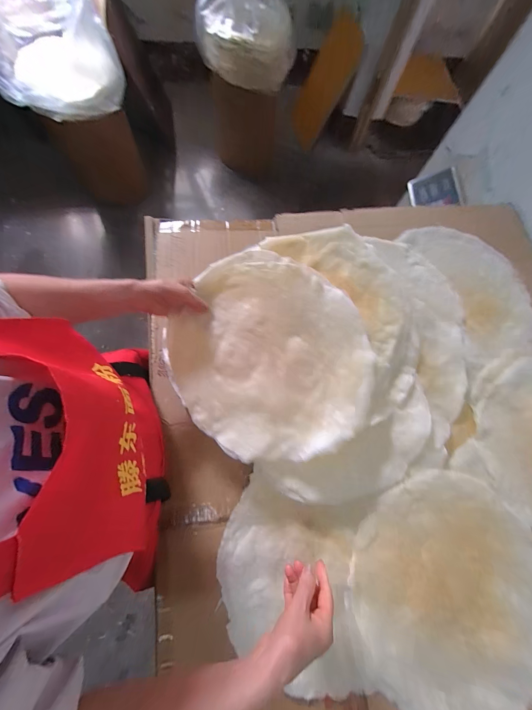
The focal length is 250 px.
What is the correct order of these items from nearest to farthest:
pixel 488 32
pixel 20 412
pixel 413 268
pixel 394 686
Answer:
1. pixel 20 412
2. pixel 394 686
3. pixel 413 268
4. pixel 488 32

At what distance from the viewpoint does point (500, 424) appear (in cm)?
49.4

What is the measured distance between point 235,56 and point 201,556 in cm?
160.0

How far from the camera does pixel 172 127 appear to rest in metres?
1.123

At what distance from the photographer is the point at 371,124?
149.8 centimetres

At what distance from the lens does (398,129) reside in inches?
58.54

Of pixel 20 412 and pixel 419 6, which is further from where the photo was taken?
pixel 419 6

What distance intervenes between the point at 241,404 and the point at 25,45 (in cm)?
124.9

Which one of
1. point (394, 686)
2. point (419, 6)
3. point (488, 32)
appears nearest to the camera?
point (394, 686)

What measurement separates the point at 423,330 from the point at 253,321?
354 millimetres

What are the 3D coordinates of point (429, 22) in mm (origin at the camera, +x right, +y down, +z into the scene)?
(657, -1338, 1020)

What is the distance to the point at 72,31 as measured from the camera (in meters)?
0.730

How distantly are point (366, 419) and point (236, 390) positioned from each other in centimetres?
22.9

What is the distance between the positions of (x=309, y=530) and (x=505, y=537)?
1.119 ft

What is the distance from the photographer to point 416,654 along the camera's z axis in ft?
1.319

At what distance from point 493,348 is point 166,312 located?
648 mm

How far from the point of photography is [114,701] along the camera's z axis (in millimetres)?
241

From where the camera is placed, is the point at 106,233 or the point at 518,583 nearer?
the point at 518,583

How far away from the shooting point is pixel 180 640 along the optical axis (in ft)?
1.277

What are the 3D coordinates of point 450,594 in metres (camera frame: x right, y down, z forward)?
(0.308, 0.400, 0.424)

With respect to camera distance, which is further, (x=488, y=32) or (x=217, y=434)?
(x=488, y=32)

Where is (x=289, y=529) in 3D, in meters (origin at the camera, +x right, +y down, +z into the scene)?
(0.041, 0.306, 0.445)

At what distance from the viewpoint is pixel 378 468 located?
1.479 ft
